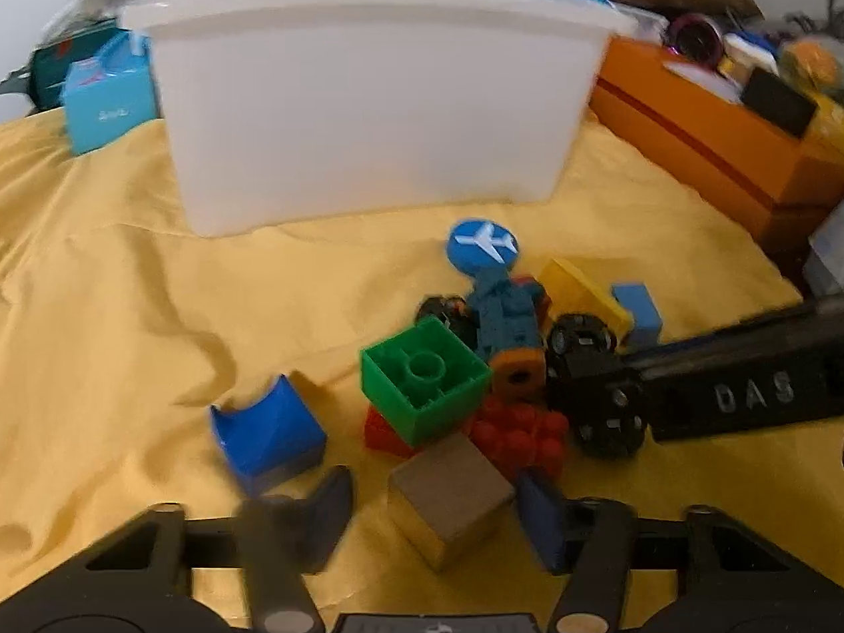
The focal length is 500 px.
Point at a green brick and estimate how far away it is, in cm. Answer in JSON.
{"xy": [425, 378], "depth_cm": 15.9}
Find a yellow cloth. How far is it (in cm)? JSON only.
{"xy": [68, 325], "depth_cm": 19.1}
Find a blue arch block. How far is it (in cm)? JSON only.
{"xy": [268, 438], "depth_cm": 16.4}
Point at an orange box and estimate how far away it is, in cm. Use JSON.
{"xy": [701, 138], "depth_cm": 34.5}
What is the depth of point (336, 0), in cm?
16.7
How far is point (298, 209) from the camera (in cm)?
26.3
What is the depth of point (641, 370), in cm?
14.7
